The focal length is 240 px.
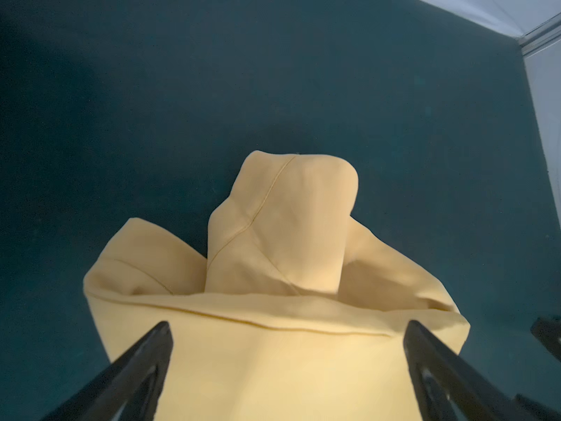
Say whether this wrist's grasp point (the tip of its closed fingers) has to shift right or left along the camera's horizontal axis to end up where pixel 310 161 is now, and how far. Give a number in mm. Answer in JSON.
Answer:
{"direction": "right", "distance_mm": 20}

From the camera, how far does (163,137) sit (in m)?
0.203

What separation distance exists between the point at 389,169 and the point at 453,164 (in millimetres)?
117

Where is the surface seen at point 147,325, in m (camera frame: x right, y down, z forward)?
(-0.072, 0.058, 0.132)

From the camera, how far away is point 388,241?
0.869ft

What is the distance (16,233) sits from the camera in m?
0.166

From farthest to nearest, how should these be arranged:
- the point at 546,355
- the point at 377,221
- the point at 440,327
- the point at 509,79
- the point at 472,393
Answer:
the point at 509,79, the point at 546,355, the point at 377,221, the point at 440,327, the point at 472,393

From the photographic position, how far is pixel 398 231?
0.893 feet

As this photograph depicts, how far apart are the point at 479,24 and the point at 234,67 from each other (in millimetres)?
472

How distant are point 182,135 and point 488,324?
1.372ft

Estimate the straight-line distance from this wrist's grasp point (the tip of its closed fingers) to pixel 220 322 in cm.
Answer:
5.1

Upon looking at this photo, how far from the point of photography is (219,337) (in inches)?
5.26

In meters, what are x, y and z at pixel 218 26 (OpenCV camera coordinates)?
(-0.061, -0.172, 0.233)

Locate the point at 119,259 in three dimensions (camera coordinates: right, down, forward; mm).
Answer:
(-103, 29, 155)

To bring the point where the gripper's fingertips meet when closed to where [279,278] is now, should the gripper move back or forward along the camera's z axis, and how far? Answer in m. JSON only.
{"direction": "forward", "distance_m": 0.062}

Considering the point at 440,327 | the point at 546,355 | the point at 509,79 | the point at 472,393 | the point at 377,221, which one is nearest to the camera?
the point at 472,393

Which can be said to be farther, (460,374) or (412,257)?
(412,257)

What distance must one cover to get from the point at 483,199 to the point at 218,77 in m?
0.383

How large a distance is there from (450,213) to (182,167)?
1.073 ft

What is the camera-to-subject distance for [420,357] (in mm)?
85

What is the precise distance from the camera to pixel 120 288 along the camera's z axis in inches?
5.64

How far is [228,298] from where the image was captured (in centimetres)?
14.0

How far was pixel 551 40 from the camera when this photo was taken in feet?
1.359

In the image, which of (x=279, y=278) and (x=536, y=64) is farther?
(x=536, y=64)

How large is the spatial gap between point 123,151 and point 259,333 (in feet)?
0.551

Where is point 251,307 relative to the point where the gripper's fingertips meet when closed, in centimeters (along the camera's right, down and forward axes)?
(-1.8, 0.3, 4.1)

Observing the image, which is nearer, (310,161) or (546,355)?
(310,161)
